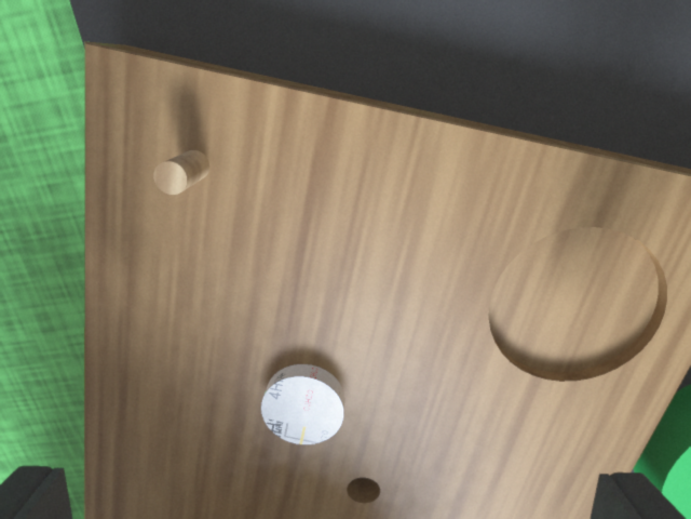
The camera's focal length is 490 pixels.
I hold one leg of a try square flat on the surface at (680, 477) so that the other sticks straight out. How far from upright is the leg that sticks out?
~0 deg.

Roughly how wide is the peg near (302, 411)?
~0.024 meters.

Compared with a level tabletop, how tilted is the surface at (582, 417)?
~0 deg.

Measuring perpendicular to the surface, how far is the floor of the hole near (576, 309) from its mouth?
~0.005 meters.

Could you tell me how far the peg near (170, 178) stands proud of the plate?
~0.016 meters.

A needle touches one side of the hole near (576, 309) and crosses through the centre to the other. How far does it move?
~0.047 meters.

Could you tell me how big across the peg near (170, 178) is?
~0.008 meters.

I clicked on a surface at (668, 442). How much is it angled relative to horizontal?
~90 deg.

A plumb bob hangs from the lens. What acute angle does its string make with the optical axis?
~22 deg.

